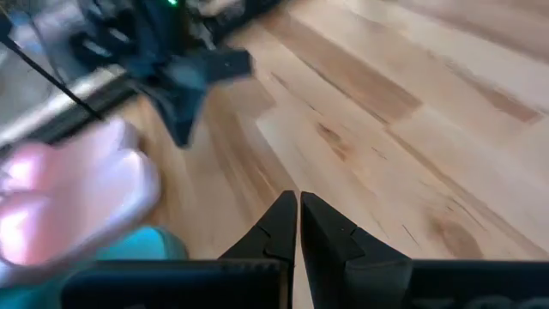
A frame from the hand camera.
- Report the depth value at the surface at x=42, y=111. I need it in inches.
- ~19.0 in
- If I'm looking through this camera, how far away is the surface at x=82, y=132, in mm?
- ~434 mm
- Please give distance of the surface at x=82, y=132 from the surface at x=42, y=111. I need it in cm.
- ~12.5 cm
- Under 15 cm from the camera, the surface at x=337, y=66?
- no
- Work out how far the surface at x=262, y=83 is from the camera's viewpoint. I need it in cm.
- ~34.0 cm
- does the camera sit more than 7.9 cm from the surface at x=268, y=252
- no
